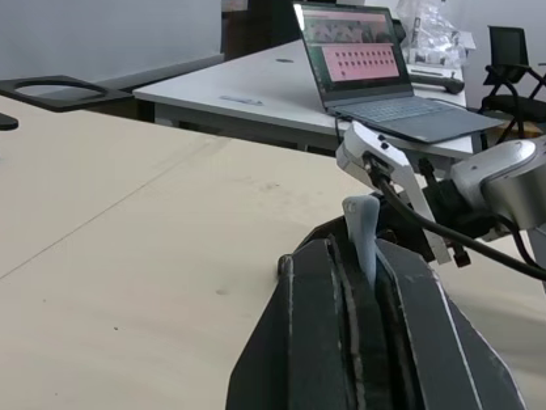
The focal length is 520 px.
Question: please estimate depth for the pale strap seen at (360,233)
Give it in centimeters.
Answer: 7.8cm.

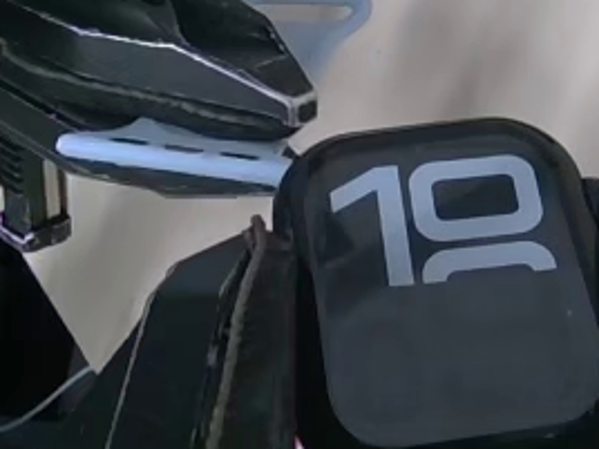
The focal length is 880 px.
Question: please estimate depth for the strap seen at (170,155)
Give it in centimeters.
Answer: 10.8cm.

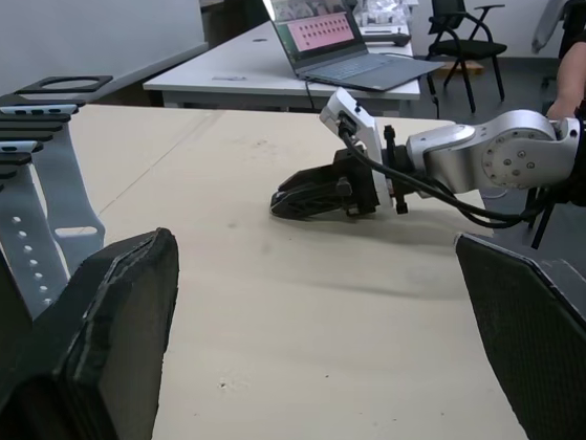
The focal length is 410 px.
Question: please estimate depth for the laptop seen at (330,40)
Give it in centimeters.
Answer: 105.3cm.

